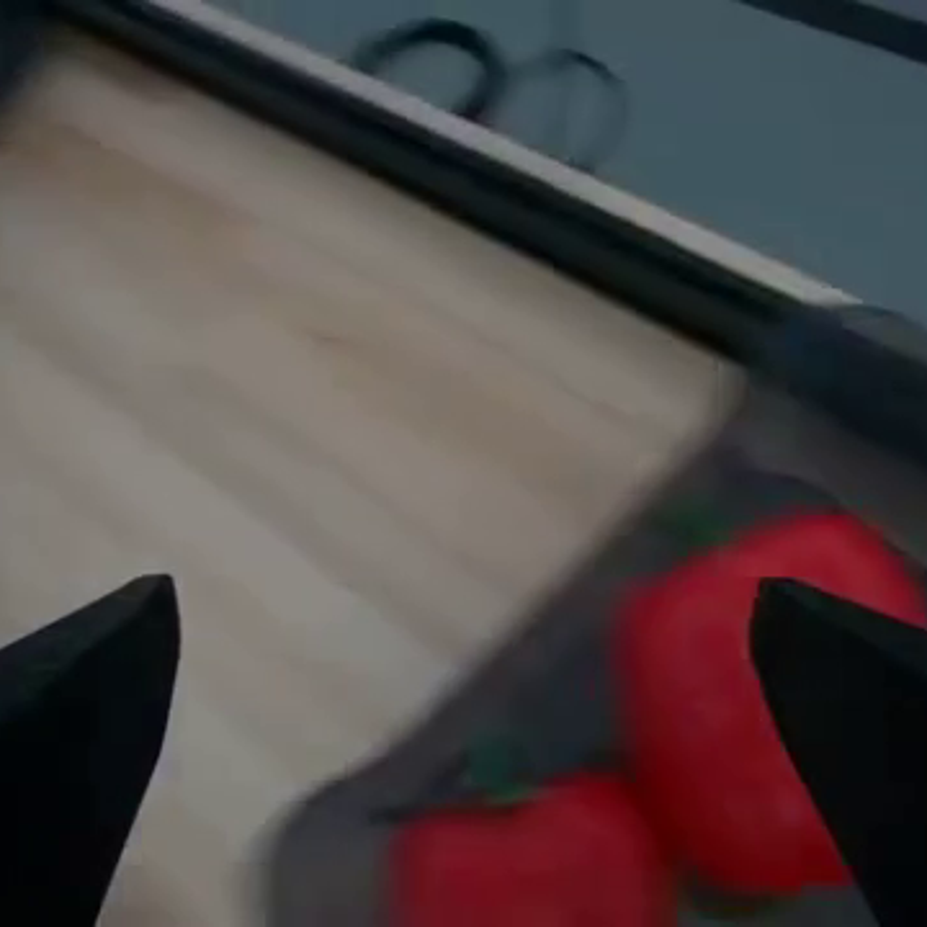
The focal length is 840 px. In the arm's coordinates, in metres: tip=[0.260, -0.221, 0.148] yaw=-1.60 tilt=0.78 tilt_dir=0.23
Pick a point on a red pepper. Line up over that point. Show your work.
Red pepper: at (547, 861)
Spot straight below the gripper: (556, 725)
Error right in the picture ≈ 0.001 m
Error up in the picture ≈ -0.033 m
Picture right, in the arm's axes = (cos(yaw), sin(yaw)) = (cos(-1.60), sin(-1.60)) = (-0.029, -1.000)
Picture up, in the arm's axes = (-sin(yaw), cos(yaw)) = (1.000, -0.029)
Move = error right · picture right + error up · picture up = 0.001 · (-0.029, -1.000) + (-0.033) · (1.000, -0.029) = (-0.033, 0.000) m
Goal = tip + move = (0.260, -0.221) + (-0.033, 0.000) = (0.227, -0.221) m
Distance to move = √((-0.033)² + 0.000²) = 0.033 m
Already lined up (within 0.02 m)? 0.033 ≥ 0.02, so no
